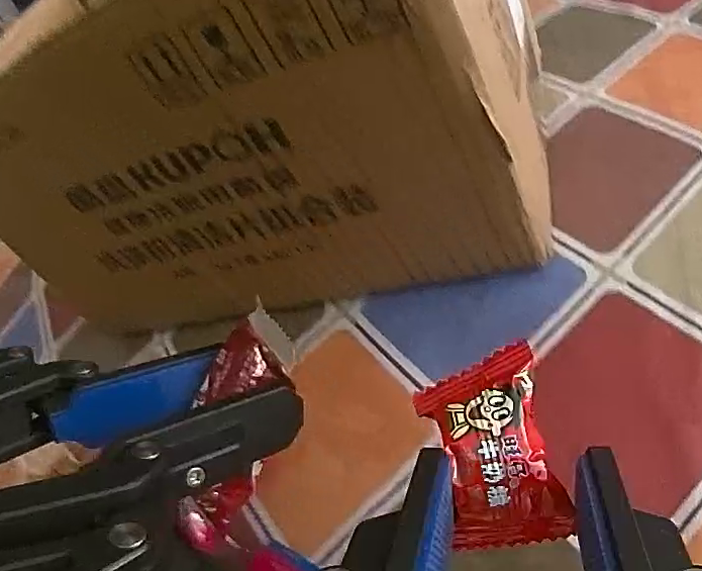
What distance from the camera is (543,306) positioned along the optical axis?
8.10 inches

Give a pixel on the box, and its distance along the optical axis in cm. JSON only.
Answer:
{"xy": [304, 108], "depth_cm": 17.2}

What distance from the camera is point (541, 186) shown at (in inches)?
8.30

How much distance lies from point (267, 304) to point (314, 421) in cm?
6.0

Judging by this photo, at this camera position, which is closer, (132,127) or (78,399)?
(78,399)

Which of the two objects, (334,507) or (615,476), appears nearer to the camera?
(615,476)

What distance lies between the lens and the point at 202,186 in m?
0.21

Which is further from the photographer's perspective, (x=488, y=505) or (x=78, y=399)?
(x=78, y=399)

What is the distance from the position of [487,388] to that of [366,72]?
0.289 feet

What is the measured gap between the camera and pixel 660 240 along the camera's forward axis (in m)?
0.20

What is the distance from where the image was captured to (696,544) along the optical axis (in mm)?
136

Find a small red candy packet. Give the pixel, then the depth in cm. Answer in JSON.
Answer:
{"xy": [501, 462], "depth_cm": 11.2}

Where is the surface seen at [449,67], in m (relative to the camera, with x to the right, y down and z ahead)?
(0.024, -0.056, 0.153)

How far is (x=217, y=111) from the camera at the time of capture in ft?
0.58

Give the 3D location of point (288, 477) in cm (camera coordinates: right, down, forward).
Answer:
(-2.4, 6.7, 21.3)

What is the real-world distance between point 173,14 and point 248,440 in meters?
0.11

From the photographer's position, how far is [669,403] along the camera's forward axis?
16.3cm

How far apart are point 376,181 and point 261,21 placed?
6.3 cm

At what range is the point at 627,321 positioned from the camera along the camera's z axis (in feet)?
0.61
